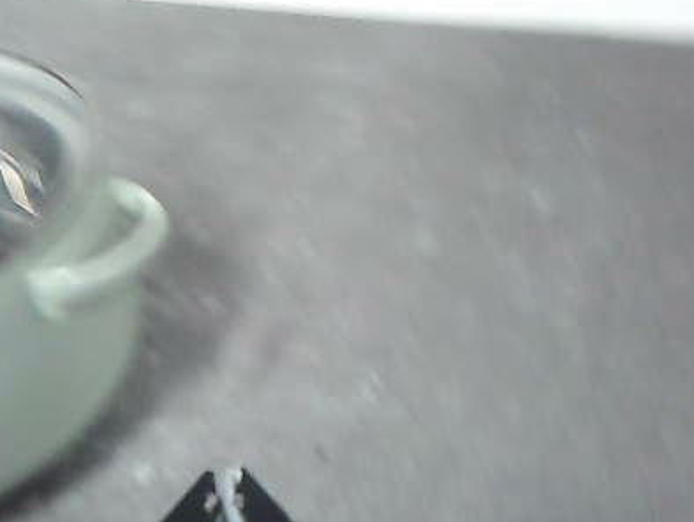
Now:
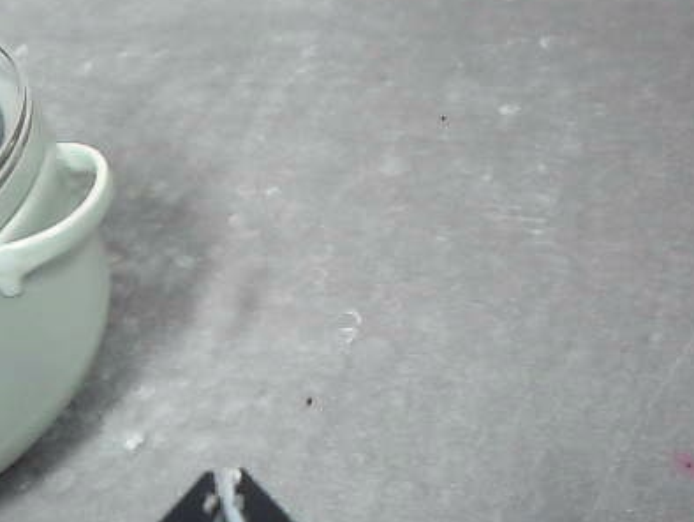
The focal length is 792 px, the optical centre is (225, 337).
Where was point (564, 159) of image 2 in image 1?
[592, 251]
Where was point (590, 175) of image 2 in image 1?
[617, 269]
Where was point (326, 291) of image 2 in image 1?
[348, 351]
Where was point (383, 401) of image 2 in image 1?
[393, 464]
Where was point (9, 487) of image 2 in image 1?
[18, 505]
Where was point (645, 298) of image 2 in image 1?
[660, 395]
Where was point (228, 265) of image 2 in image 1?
[255, 314]
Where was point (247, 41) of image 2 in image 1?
[296, 104]
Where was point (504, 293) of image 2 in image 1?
[522, 373]
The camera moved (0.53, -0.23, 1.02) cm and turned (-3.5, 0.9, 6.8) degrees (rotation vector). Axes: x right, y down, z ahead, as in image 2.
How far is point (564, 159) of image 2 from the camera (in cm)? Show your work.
Same point in image 1: (592, 251)
Lens distortion: small
With the camera's turn undone = (592, 251) rotated by (3.5, -0.9, -6.8) degrees = (565, 160)
Parallax in x = 565 - 564 = 1 px, too small to triangulate
Depth ≈ 46.3 cm
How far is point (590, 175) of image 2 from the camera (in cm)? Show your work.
Same point in image 1: (617, 269)
Lens distortion: small
With the camera's turn undone = (617, 269) rotated by (3.5, -0.9, -6.8) degrees = (591, 175)
Parallax in x = 591 - 590 = 1 px, too small to triangulate
Depth ≈ 44.9 cm
